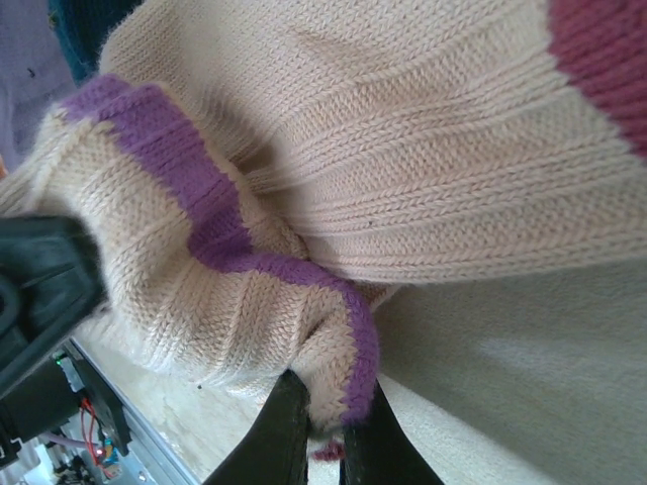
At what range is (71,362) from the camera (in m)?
0.392

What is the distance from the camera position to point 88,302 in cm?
6.8

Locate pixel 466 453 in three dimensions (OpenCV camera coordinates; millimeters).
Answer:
(33, 49, 90)

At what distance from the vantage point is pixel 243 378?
75 millimetres

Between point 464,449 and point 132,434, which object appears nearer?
point 464,449

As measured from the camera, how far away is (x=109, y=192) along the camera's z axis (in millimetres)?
65

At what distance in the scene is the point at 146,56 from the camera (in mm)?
88

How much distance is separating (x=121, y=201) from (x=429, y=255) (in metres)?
0.050

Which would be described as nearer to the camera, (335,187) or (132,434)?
(335,187)

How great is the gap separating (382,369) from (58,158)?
0.082m

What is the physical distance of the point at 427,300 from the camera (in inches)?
3.30

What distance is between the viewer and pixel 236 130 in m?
0.084

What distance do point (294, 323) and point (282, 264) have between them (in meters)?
0.011

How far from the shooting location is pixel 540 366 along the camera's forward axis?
71mm

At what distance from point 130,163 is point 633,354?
8.5 cm

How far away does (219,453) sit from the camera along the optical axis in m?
0.206

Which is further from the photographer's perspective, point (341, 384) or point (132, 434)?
point (132, 434)

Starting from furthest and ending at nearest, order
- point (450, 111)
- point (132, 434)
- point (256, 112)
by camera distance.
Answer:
point (132, 434)
point (256, 112)
point (450, 111)

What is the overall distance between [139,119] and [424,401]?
0.279 ft

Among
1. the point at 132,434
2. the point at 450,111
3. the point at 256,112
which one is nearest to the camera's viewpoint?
the point at 450,111

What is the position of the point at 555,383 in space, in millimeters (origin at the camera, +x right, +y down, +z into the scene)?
(42, 26, 70)

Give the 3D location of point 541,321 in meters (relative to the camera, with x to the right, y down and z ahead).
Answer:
(0.038, 0.014, 0.069)

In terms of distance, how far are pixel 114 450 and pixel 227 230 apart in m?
0.417
